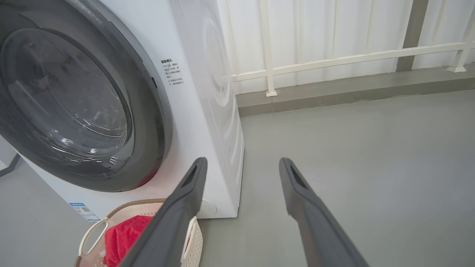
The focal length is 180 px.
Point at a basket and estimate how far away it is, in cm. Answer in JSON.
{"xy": [127, 211], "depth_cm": 56.0}
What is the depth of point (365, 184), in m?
0.61
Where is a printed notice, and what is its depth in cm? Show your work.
Position in the image: (170, 66)
Edge pixels: (168, 59), (176, 84)
Span in pixels = √((176 − 168)² + (84 − 59)²) = 26 px
Real span ≈ 4.8 cm
Distance from the camera = focal length × real span ÷ span in pixels = 180 × 4.8 ÷ 26 = 33.2 cm
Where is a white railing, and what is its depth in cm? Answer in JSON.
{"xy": [355, 58], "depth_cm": 114.0}
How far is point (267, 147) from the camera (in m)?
0.90
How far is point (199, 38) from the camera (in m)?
0.41
